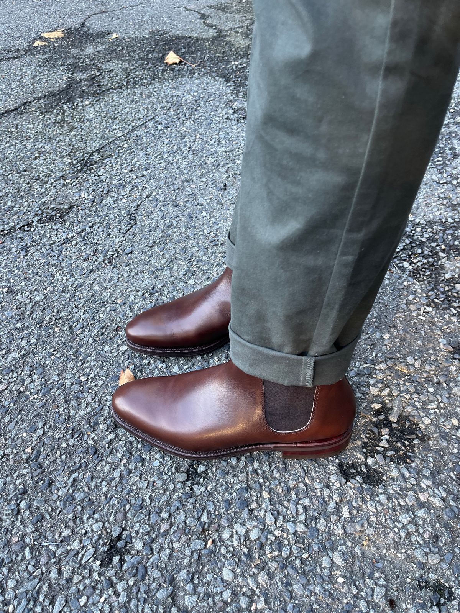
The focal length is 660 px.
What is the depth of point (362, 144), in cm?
60.9
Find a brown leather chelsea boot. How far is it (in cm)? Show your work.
Position in the image: (235, 413)
Edges: (112, 408), (351, 421)
Size in pixels = √((351 - 112)² + (421 - 408)²) = 239 px
True size ≈ 31.0 cm
Distance from the camera = focal length · true size / size in pixels = 660 · 31.0 / 239 = 85.6 cm
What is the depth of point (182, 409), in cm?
87.3
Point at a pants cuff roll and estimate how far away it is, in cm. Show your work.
Position in the image: (290, 363)
Edges: (230, 357), (346, 369)
Size in pixels = √((346 - 230)² + (369 - 357)²) = 117 px
True size ≈ 13.6 cm
Distance from the camera = focal length · true size / size in pixels = 660 · 13.6 / 117 = 76.7 cm
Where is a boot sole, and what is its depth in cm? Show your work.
Position in the image: (285, 448)
Edges: (115, 420), (342, 450)
Size in pixels = √((342 - 115)² + (450 - 420)²) = 229 px
True size ≈ 29.8 cm
Distance from the camera = focal length · true size / size in pixels = 660 · 29.8 / 229 = 85.9 cm
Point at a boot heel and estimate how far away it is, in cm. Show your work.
Position in the image: (317, 448)
Edges: (283, 456), (349, 441)
Size in pixels = √((349 - 283)² + (456 - 441)²) = 68 px
True size ≈ 8.9 cm
Distance from the camera = focal length · true size / size in pixels = 660 · 8.9 / 68 = 86.4 cm
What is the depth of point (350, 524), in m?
0.81
